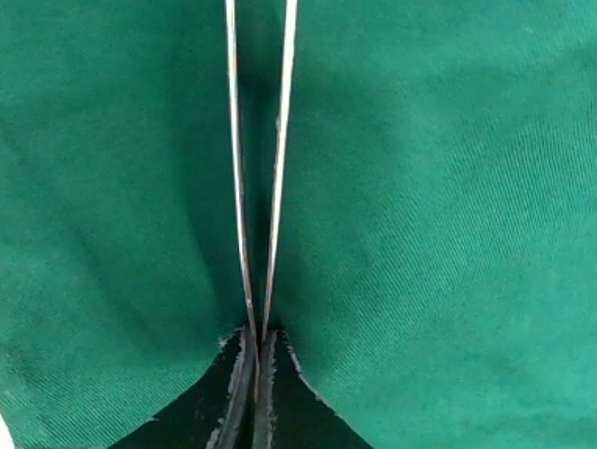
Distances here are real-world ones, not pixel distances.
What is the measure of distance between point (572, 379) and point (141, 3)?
0.160 metres

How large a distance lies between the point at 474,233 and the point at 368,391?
0.176 feet

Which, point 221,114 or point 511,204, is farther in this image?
point 511,204

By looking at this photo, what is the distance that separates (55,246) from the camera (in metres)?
0.119

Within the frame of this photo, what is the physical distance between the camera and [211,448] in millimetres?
76

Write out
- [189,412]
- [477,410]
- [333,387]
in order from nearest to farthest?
[189,412], [333,387], [477,410]

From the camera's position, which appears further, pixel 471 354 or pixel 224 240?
pixel 471 354

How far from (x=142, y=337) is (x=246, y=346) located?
1.01 inches

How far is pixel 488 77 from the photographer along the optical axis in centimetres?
12.0

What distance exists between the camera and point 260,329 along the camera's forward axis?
0.141 meters

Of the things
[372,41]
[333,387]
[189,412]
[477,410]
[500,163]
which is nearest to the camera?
[189,412]

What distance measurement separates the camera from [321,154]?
0.120 m

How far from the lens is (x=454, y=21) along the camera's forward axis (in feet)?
0.368

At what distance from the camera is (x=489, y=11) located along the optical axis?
0.370ft

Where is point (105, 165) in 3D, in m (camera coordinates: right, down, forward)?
(-0.035, -0.011, 0.112)

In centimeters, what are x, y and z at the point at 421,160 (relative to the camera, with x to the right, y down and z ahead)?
(2.5, -1.3, 12.7)

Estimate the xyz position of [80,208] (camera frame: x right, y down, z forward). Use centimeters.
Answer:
(-4.1, -0.3, 11.6)

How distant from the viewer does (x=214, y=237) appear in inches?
4.92

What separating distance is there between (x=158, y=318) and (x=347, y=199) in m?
0.049

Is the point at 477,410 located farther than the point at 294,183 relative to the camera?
Yes

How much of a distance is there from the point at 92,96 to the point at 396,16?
5.4 cm

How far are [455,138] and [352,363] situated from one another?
0.210ft

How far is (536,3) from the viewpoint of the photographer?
0.374 feet
